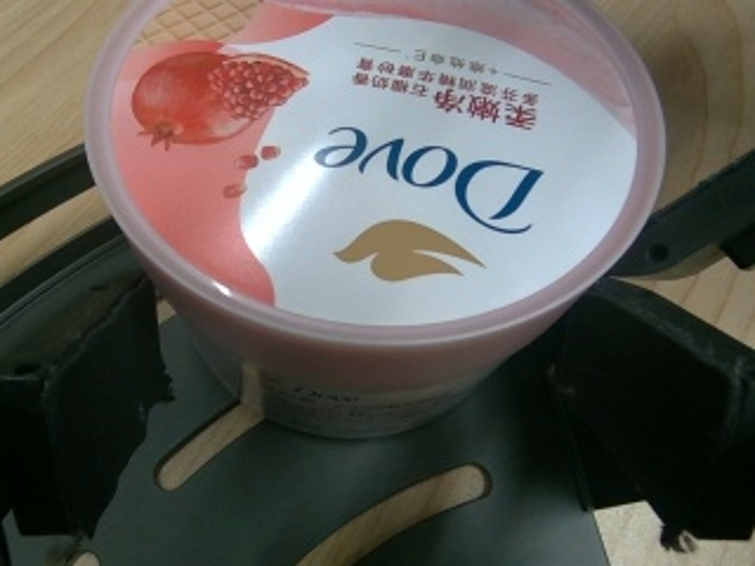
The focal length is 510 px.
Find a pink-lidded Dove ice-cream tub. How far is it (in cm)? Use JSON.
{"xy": [378, 166], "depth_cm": 8.1}
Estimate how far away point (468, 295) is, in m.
0.071
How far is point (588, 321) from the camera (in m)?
0.082
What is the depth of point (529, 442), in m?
0.128
